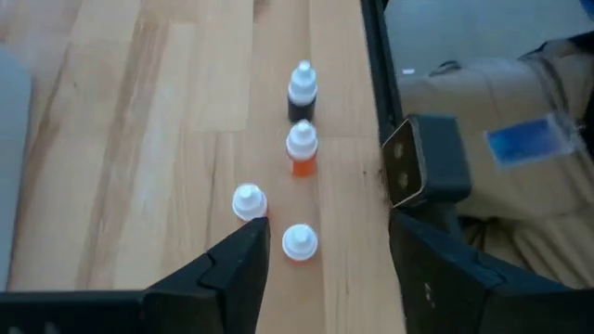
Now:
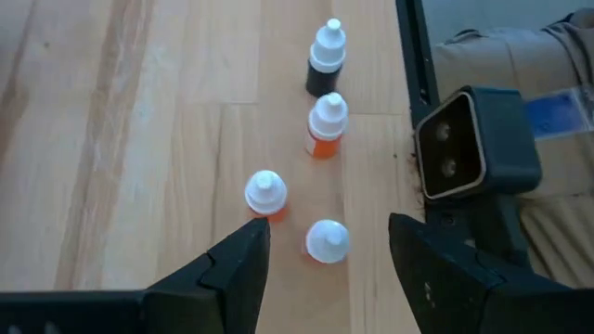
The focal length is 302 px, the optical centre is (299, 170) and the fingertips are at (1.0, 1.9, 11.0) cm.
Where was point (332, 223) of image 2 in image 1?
[303, 227]
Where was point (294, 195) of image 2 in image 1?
[277, 206]
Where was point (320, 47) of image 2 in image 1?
[295, 85]
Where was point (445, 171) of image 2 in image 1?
[401, 183]
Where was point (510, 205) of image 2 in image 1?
[451, 211]
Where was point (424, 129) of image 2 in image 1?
[386, 149]
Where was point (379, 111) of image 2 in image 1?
[350, 135]
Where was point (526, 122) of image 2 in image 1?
[462, 142]
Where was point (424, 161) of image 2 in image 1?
[388, 176]
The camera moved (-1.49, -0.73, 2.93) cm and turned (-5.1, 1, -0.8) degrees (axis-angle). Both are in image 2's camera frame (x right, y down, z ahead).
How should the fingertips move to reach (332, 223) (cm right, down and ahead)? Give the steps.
In image 1: (303, 227)
Lens distortion: small
With the camera's turn undone = (303, 227) rotated by (5.1, -1, 0.8) degrees = (297, 200)
Disparity in x = 297 - 332 = -35 px
Pixels from centre = 297 - 299 = -2 px
Depth = (focal length * move right - pixels from centre * move ahead) / disparity = (302 * (-1.49) - (-2) * 2.93) / (-35) = (-449.98 - (-5.86)) / (-35) = -444.12 / (-35) = 12.7 cm
Right of the camera = (x - centre x) * depth / focal length = (332 - 299) * 12.7 / 302 = 1.4 cm
Down from the camera = (y - centre y) * depth / focal length = (223 - 170) * 12.7 / 302 = 2.2 cm
Offset = (right, down, depth) - fingertips = (1.4, 2.2, 12.7) - (1.0, 1.9, 11.0) = (0.4, 0.3, 1.7) cm
Between the fingers? no
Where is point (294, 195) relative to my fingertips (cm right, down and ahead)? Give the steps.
In image 1: (277, 206)
Lens distortion: small
With the camera's turn undone = (277, 206) rotated by (5.1, -1, 0.8) degrees = (272, 179)
Disparity in x = 272 - 294 = -22 px
Pixels from centre = 272 - 299 = -27 px
Depth = (focal length * move right - pixels from centre * move ahead) / disparity = (302 * (-1.49) - (-27) * 2.93) / (-22) = (-449.98 - (-79.11)) / (-22) = -370.87 / (-22) = 16.9 cm
Right of the camera = (x - centre x) * depth / focal length = (294 - 299) * 16.9 / 302 = -0.3 cm
Down from the camera = (y - centre y) * depth / focal length = (195 - 170) * 16.9 / 302 = 1.4 cm
Offset = (right, down, depth) - fingertips = (-0.3, 1.4, 16.9) - (1.0, 1.9, 11.0) = (-1.3, -0.5, 5.9) cm
Between the fingers? no
